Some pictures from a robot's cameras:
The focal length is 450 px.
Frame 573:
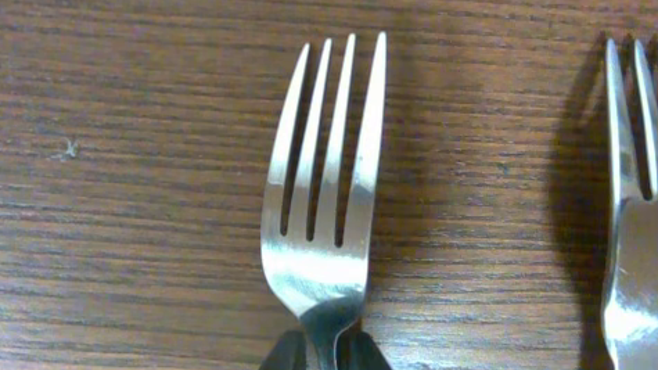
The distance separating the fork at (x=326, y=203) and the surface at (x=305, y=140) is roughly 1.3 cm.
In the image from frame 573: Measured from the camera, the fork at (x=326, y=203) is 9.1 cm away.
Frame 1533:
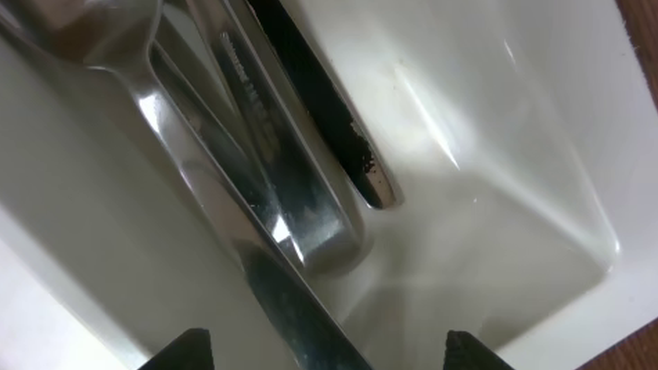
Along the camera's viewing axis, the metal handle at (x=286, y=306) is 10.3 cm out.
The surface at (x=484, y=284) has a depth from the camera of 13.1 cm.
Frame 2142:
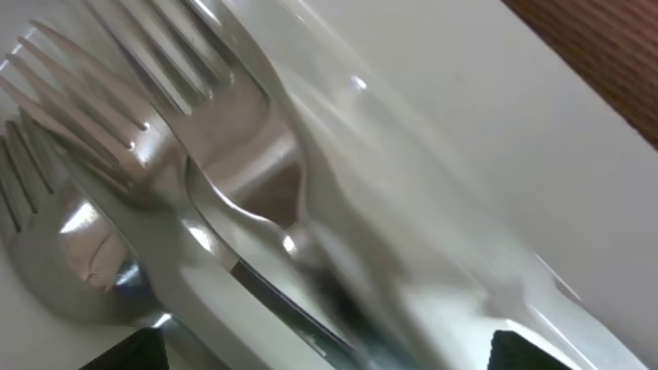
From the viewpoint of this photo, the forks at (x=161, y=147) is 11.8 cm away.
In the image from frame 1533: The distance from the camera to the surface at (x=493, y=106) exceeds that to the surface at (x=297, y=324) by 2.5 cm.
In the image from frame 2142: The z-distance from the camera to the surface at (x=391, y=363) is 11.2 cm.
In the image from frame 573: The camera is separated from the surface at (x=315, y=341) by 9.4 cm.
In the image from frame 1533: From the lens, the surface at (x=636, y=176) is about 11.1 cm away.
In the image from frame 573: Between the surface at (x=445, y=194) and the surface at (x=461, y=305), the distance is 2.5 cm.
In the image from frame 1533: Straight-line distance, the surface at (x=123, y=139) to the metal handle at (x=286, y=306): 5.9 cm.
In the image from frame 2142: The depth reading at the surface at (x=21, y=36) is 12.2 cm.
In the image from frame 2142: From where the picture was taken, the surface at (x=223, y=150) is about 11.7 cm away.
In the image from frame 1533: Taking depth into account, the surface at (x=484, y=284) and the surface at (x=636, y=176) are 4.8 cm apart.
